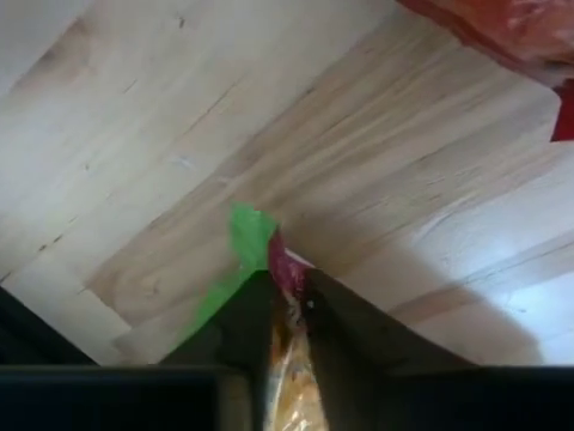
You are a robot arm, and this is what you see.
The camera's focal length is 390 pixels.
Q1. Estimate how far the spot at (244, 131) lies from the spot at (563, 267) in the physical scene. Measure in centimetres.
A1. around 11.4 cm

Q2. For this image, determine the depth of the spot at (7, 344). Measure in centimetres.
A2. around 14.1 cm

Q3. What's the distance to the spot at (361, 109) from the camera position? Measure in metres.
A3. around 0.107 m

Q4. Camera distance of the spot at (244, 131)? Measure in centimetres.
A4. around 11.0 cm

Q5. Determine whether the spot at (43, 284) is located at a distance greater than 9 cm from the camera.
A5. yep

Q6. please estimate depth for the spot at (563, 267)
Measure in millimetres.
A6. around 134 mm

